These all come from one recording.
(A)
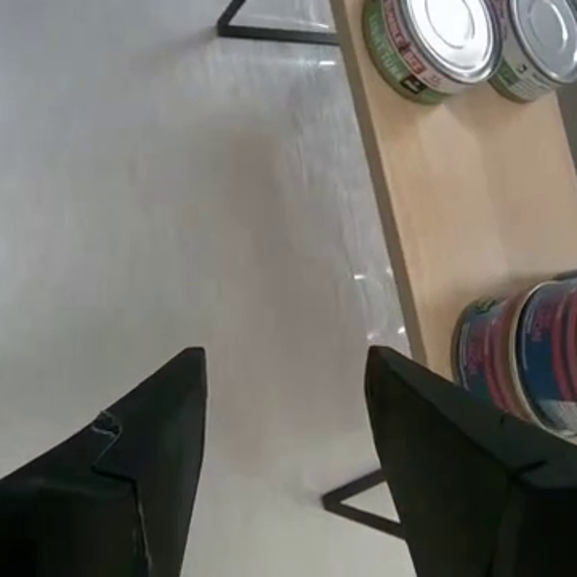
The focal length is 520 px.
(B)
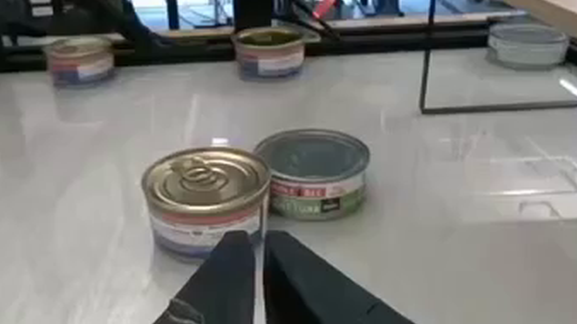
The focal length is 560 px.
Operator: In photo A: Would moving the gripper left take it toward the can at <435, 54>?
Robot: no
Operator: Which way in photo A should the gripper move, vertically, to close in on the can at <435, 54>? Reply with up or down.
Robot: up
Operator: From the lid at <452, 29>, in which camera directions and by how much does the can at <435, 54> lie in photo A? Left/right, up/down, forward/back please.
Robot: 1.3 cm left / 1.8 cm down / 0.6 cm back
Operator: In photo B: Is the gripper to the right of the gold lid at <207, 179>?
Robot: yes
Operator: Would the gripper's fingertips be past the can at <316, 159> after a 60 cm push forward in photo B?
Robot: yes
